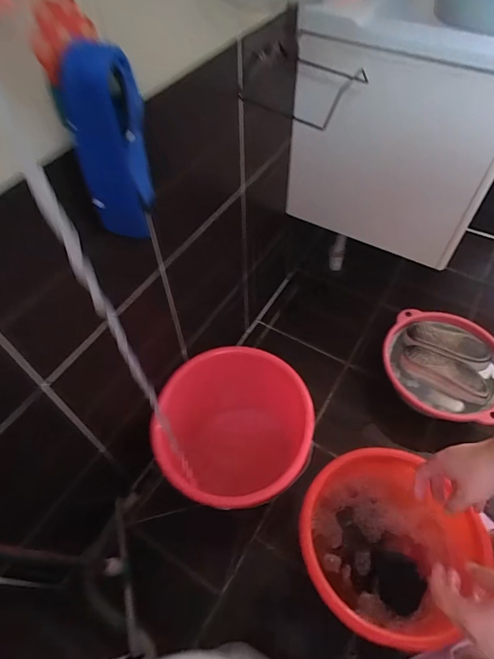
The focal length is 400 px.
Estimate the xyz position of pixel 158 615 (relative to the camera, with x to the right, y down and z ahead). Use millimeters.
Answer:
(-211, 681, 941)

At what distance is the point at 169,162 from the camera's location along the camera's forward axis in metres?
0.786

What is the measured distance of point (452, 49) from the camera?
2.434 ft

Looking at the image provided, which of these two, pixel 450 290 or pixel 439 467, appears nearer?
pixel 439 467

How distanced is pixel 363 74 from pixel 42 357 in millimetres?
771

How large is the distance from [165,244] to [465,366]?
91.7 cm

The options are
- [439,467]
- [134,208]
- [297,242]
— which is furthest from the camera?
[297,242]

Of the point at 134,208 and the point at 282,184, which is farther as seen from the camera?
the point at 282,184

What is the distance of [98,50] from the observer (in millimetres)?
427

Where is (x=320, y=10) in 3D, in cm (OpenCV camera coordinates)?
(13.5, -58.5, 72.5)

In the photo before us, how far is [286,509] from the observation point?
1091 millimetres

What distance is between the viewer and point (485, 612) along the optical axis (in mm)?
351

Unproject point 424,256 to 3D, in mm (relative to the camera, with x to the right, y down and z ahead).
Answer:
(489, -202, 1092)

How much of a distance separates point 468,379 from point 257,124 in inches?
35.19

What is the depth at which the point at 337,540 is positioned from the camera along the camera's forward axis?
0.872 meters

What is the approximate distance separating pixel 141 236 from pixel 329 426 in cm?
87.5

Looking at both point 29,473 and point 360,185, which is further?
point 360,185

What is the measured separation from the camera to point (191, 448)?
1.099m

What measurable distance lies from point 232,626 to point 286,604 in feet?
0.471

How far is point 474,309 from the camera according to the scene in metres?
1.591

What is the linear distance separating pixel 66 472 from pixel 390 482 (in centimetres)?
74.3

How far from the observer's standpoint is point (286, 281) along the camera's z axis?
59.38 inches

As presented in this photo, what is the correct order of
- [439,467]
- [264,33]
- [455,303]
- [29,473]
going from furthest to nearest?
[455,303]
[29,473]
[264,33]
[439,467]
